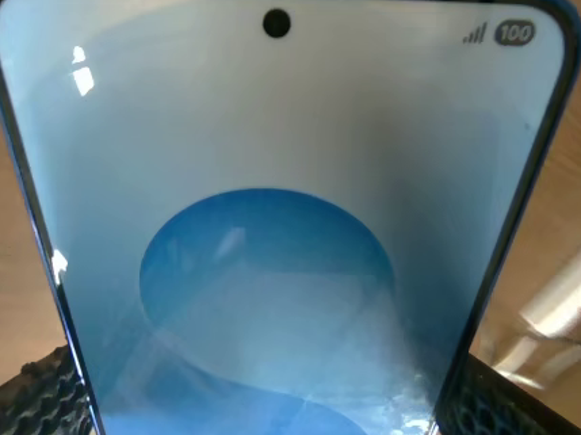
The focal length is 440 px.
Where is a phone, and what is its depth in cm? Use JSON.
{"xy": [281, 129], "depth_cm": 5.9}
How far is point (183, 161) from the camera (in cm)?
6.2
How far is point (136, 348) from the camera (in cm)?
8.0
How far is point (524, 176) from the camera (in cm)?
6.2
